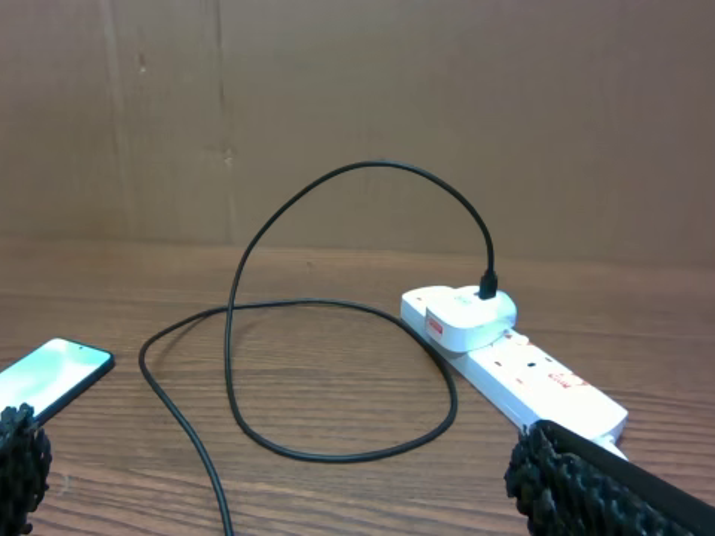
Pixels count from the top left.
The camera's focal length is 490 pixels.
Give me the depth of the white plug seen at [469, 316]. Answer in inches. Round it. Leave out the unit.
15
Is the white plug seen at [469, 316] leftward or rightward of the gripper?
right
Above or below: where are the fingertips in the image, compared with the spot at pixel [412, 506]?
above
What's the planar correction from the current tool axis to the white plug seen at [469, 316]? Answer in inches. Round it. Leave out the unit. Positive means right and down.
5, 5
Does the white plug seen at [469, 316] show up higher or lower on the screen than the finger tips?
higher
